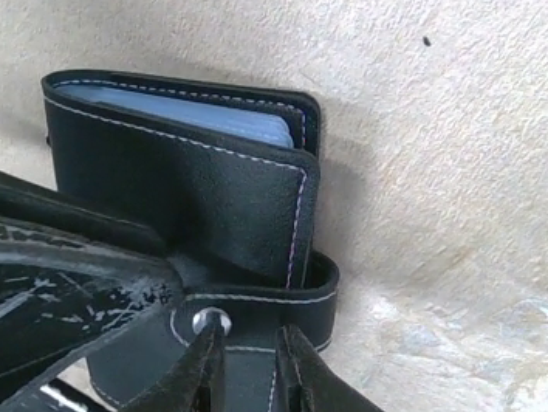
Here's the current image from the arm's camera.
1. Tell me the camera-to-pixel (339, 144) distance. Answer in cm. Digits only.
14.8
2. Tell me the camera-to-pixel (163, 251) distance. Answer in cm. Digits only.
15.6
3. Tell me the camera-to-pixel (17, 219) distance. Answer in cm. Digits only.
12.8
